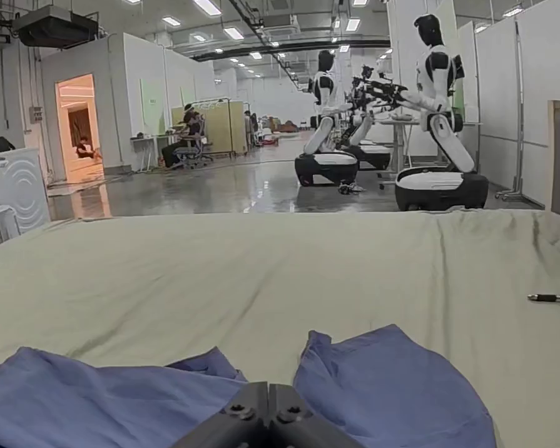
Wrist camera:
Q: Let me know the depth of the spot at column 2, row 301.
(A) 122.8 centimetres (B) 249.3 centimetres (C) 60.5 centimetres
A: C
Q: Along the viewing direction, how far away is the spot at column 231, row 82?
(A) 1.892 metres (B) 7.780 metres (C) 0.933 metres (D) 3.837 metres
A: B
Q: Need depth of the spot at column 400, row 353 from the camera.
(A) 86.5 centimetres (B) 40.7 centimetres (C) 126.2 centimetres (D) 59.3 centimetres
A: B
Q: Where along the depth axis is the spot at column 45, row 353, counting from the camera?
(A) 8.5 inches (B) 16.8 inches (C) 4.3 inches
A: B
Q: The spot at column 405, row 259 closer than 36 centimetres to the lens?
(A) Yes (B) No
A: B
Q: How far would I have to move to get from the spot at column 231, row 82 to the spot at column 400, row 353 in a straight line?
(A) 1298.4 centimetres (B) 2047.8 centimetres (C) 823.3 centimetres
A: C
